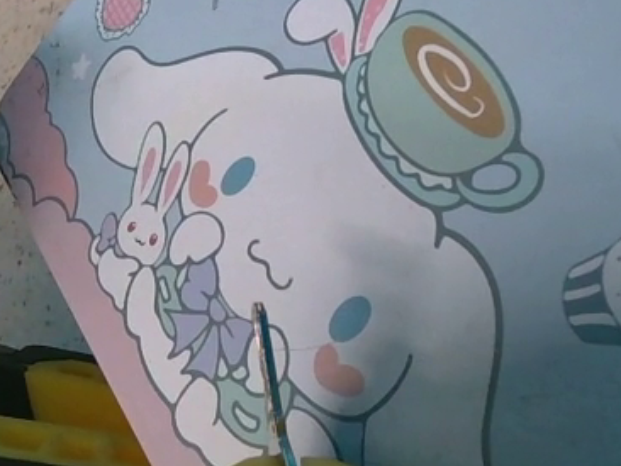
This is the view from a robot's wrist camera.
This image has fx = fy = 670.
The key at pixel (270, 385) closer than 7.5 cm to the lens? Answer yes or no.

no

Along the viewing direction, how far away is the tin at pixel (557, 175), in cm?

about 9 cm

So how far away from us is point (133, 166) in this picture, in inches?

about 5 in

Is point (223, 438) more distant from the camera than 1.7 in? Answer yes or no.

yes

